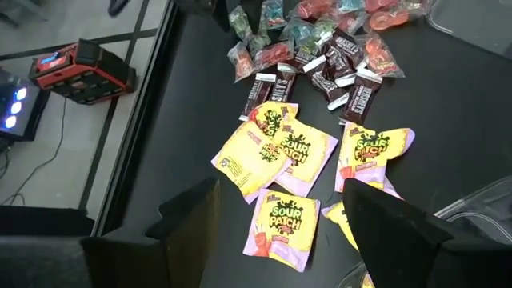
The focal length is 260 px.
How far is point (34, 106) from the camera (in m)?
2.119
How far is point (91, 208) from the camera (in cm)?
162.7
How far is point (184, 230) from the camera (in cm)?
7.0
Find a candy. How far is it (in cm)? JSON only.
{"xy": [308, 145], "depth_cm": 30.9}
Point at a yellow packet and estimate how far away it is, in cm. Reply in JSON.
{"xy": [267, 115], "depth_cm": 33.5}
